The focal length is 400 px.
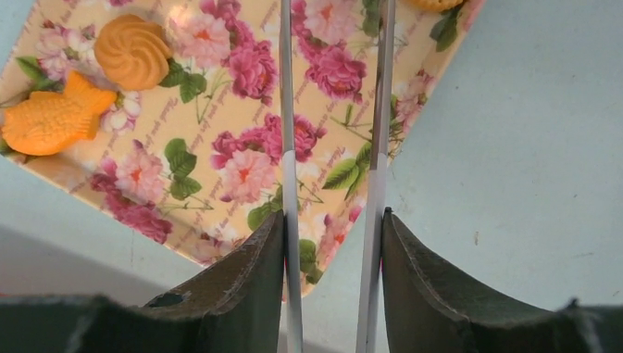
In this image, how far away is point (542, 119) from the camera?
0.771 ft

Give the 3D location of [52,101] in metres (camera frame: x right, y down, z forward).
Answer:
(-0.145, -0.042, 0.232)

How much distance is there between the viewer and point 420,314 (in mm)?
74

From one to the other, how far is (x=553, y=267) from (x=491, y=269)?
0.041 metres

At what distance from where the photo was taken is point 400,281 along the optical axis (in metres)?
0.096

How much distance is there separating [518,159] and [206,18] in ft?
0.674

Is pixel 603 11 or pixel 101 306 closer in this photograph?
pixel 101 306

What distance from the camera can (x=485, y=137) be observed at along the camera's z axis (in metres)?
0.238

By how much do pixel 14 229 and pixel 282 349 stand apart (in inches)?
7.27

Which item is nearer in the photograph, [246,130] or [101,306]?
[101,306]

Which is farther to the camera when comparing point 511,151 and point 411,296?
point 511,151

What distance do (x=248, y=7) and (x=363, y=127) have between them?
9.5 centimetres

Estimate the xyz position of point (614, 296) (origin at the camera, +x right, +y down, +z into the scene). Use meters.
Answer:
(0.198, 0.078, 0.246)

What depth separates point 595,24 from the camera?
0.227 metres

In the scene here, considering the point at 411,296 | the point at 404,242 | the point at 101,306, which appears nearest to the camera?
the point at 101,306

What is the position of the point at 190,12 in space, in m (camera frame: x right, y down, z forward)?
(-0.069, -0.094, 0.234)

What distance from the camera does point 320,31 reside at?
0.759 ft

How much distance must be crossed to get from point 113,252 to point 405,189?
0.616ft

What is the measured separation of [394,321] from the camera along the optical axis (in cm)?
10.5

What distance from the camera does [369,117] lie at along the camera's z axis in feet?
0.778

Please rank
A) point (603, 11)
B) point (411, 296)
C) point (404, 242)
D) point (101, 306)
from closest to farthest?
point (101, 306) → point (411, 296) → point (404, 242) → point (603, 11)

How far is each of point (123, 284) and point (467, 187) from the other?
0.226 meters

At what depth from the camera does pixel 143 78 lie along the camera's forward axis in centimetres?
23.1
